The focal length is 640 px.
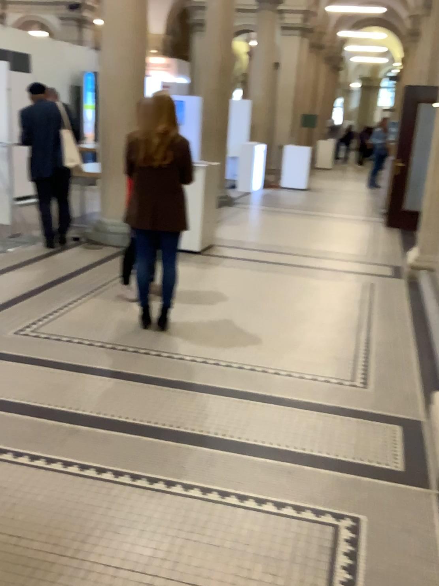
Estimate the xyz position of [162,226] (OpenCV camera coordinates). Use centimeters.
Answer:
(-39, -46, 443)

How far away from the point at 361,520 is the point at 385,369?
1.76 meters

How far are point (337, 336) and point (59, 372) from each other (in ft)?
6.67

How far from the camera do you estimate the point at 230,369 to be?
4.00 metres

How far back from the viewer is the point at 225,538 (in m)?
2.39

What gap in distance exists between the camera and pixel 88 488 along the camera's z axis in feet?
8.71

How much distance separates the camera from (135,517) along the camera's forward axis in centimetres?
248

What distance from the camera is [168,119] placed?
4.32 m

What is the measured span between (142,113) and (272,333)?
1.79 m

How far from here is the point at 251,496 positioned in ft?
8.73

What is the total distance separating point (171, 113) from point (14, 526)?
2.91m

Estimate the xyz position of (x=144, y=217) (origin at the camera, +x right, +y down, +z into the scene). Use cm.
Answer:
(-51, -51, 440)

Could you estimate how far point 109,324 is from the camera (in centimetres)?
462

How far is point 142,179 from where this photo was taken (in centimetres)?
433

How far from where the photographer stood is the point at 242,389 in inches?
146

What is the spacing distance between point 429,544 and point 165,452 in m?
1.22

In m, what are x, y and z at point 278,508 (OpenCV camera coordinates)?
(0.24, 0.88, 2.59)

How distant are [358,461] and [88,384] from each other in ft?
5.21

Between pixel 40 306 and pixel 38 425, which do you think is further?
pixel 40 306
